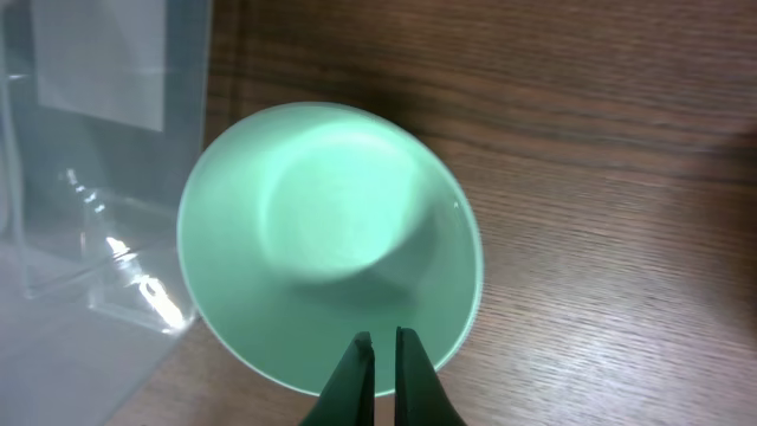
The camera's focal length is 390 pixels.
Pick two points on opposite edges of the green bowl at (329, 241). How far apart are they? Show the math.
True size ≈ 12.1 cm
Opposite edges: (179, 249), (481, 249)
Apparent size = 481 − 179 = 302 px
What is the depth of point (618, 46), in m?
0.149
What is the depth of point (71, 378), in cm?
25.6
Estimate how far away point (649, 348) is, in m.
0.179
